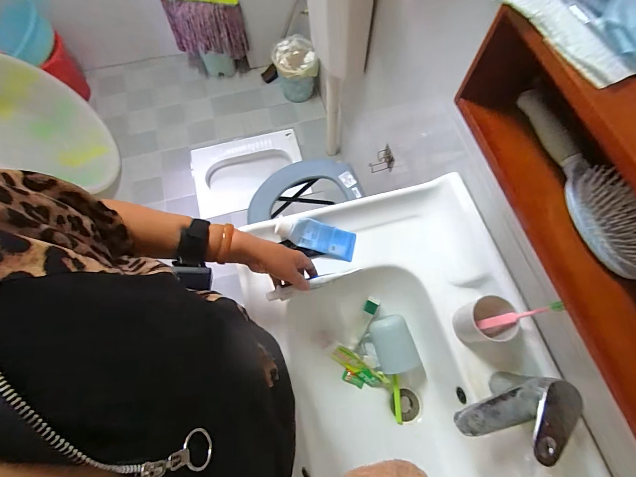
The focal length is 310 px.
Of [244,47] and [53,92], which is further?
[244,47]

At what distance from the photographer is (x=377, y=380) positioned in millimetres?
655

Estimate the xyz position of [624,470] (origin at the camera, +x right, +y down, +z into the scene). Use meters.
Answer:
(0.425, 0.322, 0.437)

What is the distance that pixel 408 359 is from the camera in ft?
2.031

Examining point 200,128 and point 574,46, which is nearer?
point 574,46

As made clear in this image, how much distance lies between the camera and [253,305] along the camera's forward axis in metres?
0.602

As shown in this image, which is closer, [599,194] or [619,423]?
[599,194]

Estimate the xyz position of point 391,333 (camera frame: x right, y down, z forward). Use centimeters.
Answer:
(14.7, 18.9, 62.7)

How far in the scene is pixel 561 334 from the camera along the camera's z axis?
0.491 meters

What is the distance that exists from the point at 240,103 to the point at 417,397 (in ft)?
5.823

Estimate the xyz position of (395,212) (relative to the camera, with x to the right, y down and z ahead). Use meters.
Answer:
(0.162, -0.055, 0.658)

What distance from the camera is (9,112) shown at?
1353 millimetres

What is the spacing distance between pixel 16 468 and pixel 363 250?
579mm

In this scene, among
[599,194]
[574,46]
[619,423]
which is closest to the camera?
[574,46]

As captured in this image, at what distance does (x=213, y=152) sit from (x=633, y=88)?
5.770ft

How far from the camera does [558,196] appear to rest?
33.9 cm

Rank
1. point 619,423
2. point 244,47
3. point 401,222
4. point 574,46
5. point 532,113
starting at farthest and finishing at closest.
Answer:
point 244,47 → point 401,222 → point 619,423 → point 532,113 → point 574,46

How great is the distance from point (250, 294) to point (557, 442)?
0.495 meters

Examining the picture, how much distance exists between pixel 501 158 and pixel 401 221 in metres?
0.311

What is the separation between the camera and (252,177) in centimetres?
175.1

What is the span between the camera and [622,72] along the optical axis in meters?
0.242

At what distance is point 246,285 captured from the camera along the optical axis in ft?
1.977

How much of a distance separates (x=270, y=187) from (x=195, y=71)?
1357mm
